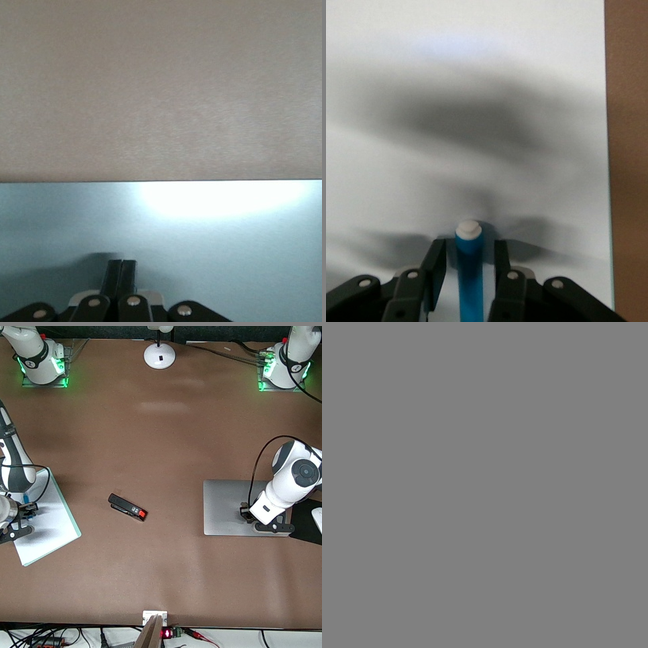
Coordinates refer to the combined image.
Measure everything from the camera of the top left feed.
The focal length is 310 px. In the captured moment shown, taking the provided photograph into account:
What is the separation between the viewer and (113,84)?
19.2 centimetres

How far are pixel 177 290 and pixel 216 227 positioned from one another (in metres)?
0.046

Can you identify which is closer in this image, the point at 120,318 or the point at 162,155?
the point at 120,318

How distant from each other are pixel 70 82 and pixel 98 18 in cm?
4.5

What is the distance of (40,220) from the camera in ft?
0.582

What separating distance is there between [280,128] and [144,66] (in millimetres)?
100

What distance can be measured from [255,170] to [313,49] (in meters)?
0.095

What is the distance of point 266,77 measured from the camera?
212 mm

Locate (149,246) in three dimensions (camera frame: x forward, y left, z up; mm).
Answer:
(190, 7, -53)

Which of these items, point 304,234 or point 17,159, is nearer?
point 17,159

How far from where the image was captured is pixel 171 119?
199mm

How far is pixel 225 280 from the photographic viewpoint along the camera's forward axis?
0.199m

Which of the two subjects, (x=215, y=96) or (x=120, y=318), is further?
(x=215, y=96)

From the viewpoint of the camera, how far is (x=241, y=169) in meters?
0.207

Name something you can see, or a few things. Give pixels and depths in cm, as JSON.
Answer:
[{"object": "lid", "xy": [242, 246], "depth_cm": 20.2}]

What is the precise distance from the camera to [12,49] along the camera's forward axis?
18.1 cm

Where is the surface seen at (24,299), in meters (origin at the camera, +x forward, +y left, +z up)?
(0.174, 0.080, -0.081)

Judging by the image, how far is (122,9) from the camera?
0.639 ft
